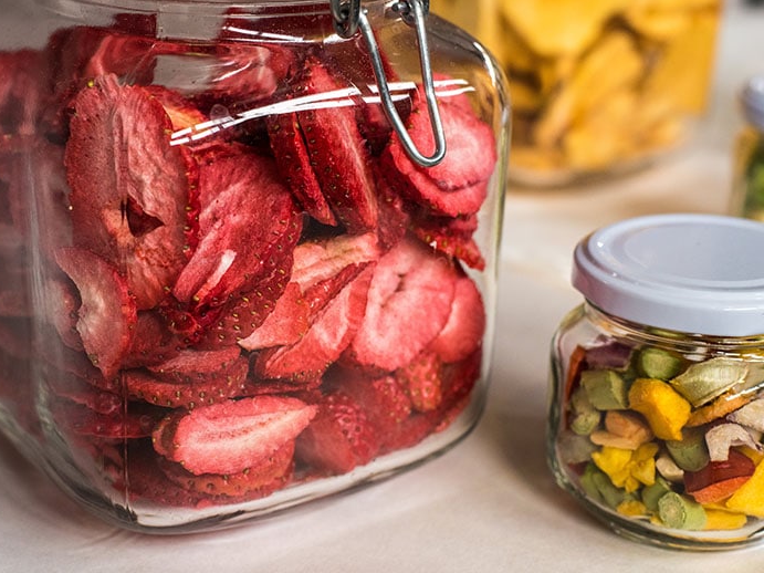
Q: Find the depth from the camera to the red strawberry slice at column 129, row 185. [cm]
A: Estimated at 31.9 cm.
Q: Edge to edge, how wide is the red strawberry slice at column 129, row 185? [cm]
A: Around 2.2 cm across.
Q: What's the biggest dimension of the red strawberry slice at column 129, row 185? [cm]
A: Around 4.1 cm, longest side.
